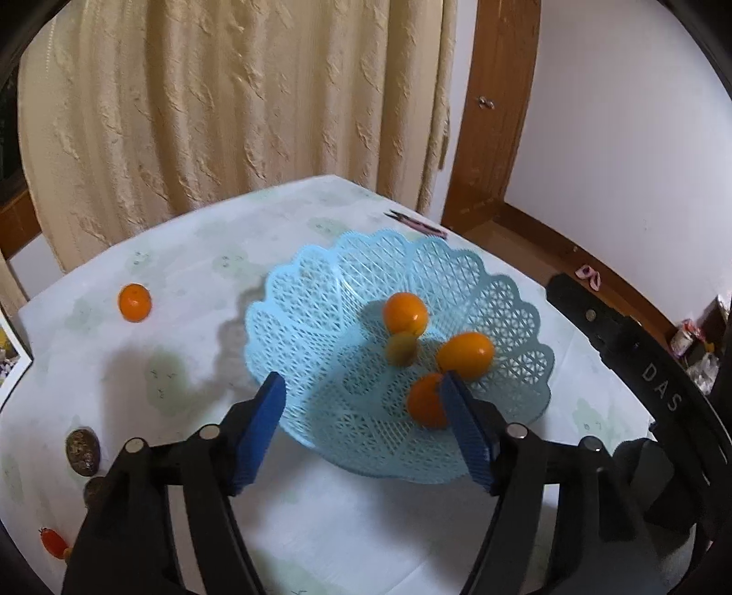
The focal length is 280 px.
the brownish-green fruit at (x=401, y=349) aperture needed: 2.4 centimetres
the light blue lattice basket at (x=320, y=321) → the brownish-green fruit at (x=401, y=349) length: 7.1 centimetres
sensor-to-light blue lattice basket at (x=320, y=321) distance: 23.3 centimetres
